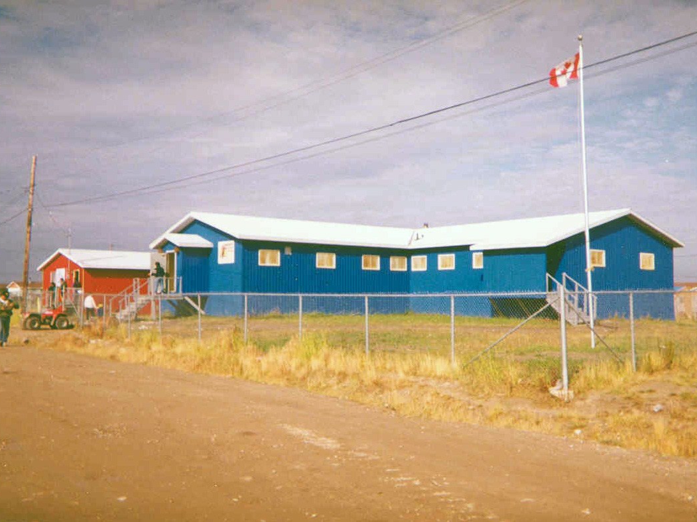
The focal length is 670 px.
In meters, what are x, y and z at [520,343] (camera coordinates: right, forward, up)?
(5.05, 19.66, -2.42)

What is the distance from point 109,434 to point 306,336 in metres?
9.72

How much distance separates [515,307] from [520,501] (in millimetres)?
26942

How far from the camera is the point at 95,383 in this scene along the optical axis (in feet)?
45.0

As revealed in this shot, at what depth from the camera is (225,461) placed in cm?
765

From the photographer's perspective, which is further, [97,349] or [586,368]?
[97,349]

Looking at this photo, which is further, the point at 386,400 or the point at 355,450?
the point at 386,400

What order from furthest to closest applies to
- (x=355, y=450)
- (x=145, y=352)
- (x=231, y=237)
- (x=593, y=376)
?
(x=231, y=237)
(x=145, y=352)
(x=593, y=376)
(x=355, y=450)

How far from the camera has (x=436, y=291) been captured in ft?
125

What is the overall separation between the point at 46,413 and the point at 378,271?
2950 cm

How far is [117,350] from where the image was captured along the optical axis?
67.2 feet

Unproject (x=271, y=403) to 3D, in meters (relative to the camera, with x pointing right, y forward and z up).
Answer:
(-1.36, 11.86, -2.52)

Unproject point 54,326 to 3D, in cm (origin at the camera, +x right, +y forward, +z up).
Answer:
(-1341, 3059, -301)

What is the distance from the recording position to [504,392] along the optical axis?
12.1 metres

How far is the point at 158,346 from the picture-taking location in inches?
782

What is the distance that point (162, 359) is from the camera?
18172mm

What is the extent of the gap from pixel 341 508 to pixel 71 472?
2.99 meters

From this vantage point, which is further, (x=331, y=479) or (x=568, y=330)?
(x=568, y=330)

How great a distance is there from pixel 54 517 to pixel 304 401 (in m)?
6.80

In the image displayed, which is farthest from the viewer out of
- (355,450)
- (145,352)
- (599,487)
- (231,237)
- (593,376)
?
(231,237)

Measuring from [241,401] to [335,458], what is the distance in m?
4.32

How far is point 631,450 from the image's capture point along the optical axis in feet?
29.0

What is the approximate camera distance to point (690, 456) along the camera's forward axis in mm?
8476
